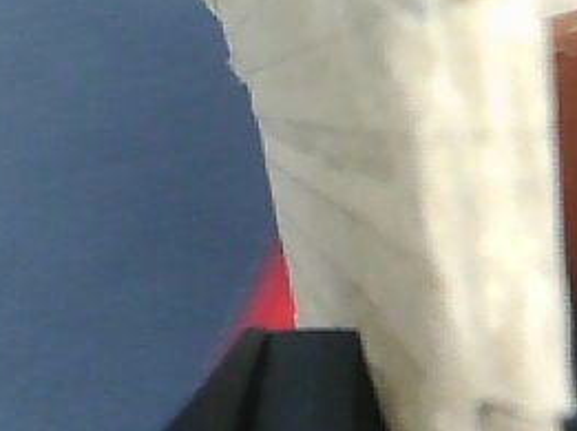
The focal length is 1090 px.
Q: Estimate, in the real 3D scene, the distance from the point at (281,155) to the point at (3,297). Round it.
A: 39 centimeters
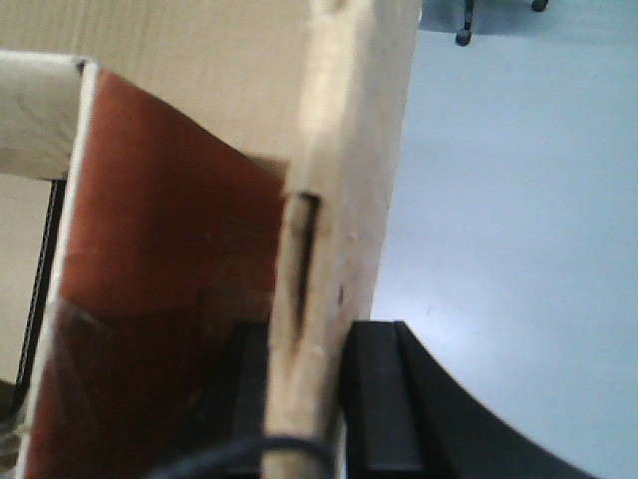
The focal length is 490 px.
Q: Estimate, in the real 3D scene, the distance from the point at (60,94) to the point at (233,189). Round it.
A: 7 centimeters
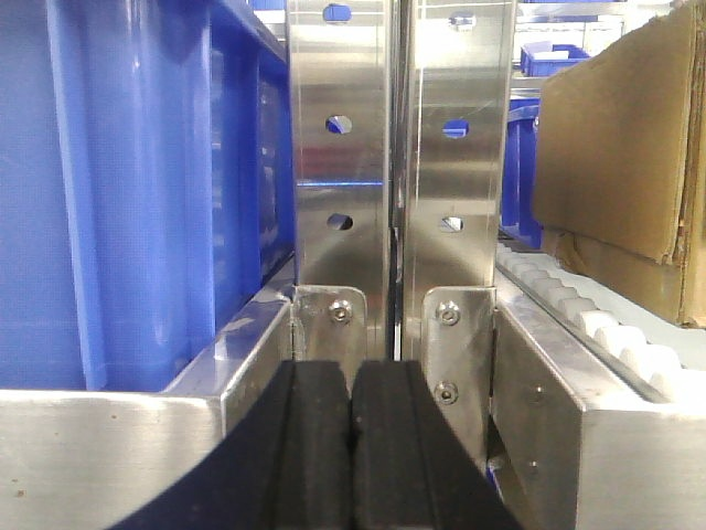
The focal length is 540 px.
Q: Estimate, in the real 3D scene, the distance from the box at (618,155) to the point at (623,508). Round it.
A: 26 centimeters
